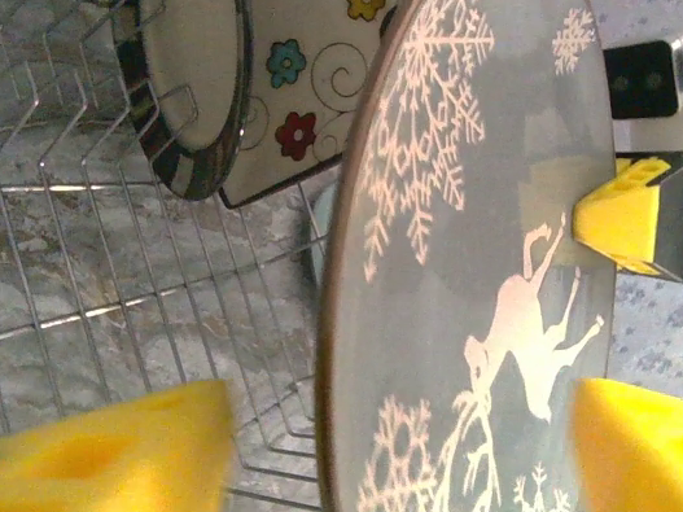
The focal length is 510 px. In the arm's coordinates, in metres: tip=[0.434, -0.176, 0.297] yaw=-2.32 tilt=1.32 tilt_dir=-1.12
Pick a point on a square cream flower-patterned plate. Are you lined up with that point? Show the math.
Square cream flower-patterned plate: at (305, 47)
Where the gripper would land if lowered straight down: (399, 408)
Gap right in the image ~ 0.058 m, ignoring height (the point only appears left of the landing spot because of the viewpoint)
Gap up in the image ~ 0.313 m
Image right, in the arm's axes = (cos(yaw), sin(yaw)) = (cos(-2.32), sin(-2.32)) = (-0.681, -0.732)
Image up, in the arm's axes = (-sin(yaw), cos(yaw)) = (0.732, -0.681)
Move = gap right * image right + gap up * image up = 0.058 * (-0.681, -0.732) + 0.313 * (0.732, -0.681) = (0.190, -0.256) m
New position = tip + move = (0.434, -0.176) + (0.190, -0.256) = (0.624, -0.432) m
Distance to move = sqrt(0.190**2 + (-0.256)**2) = 0.319 m
Lined up (within 0.02 m)? 0.319 >= 0.02, so no
